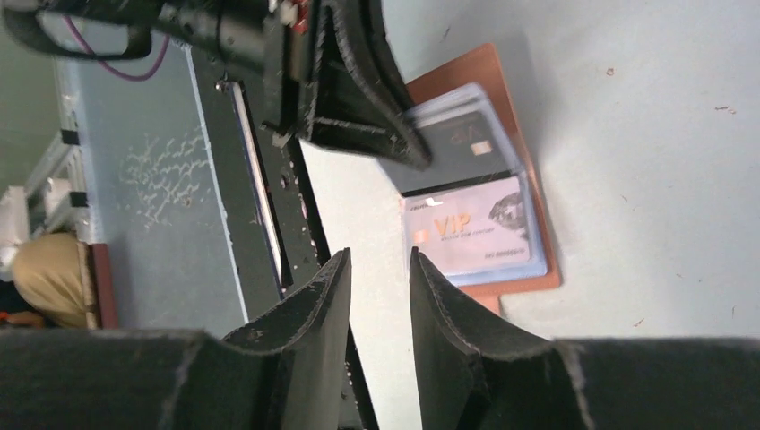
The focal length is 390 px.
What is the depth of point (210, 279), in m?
0.45
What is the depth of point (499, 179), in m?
0.25
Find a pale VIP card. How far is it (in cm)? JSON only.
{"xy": [465, 223], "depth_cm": 26.1}
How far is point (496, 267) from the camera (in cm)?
24.7
